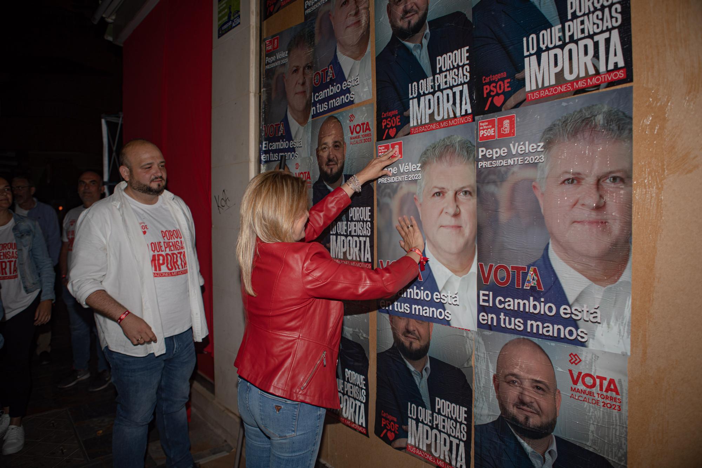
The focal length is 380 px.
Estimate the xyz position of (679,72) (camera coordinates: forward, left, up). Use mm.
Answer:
(1219, -1048, 515)

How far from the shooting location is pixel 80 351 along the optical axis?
4410 mm

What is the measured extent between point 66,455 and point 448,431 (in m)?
3.06

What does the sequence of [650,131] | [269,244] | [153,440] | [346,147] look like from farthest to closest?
[153,440]
[346,147]
[269,244]
[650,131]

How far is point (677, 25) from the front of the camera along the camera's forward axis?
1224 mm

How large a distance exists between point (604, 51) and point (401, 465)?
6.89 ft

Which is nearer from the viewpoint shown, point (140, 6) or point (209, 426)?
point (209, 426)

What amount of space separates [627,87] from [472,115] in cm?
57

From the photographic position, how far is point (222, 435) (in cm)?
327

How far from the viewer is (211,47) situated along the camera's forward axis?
11.5ft

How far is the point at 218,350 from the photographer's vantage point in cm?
344

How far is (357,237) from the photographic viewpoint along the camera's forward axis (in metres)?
2.29

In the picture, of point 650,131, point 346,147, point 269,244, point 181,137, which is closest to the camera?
point 650,131

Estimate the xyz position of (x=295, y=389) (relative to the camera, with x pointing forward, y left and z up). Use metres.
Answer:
(1.56, 0.23, -0.63)

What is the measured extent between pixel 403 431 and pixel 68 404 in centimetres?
371

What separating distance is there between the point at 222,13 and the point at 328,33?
145 cm

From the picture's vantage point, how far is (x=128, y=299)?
229 cm

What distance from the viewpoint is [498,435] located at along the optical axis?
5.37 ft

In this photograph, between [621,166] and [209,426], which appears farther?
[209,426]

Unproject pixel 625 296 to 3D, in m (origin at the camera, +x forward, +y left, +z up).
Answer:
(1.31, -0.94, -0.21)

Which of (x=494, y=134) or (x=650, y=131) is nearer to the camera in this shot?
(x=650, y=131)

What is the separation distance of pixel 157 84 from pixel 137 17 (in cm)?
126

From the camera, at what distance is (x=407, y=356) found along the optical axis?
2031 millimetres
